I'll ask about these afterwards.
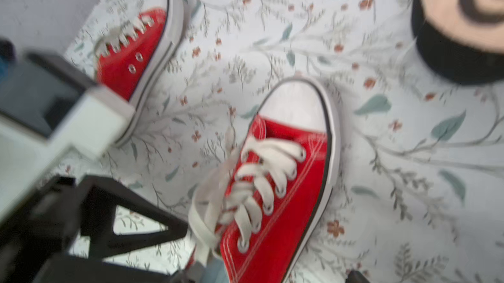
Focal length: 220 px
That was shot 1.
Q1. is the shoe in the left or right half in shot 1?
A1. left

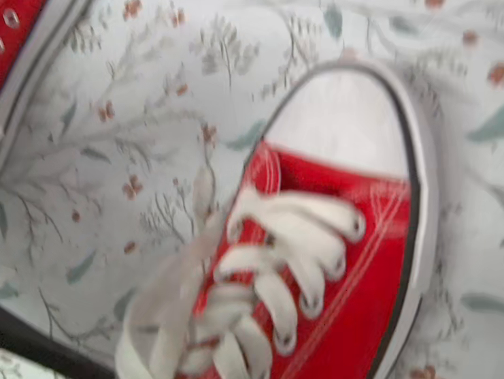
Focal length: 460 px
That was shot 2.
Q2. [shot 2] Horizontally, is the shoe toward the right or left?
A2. left

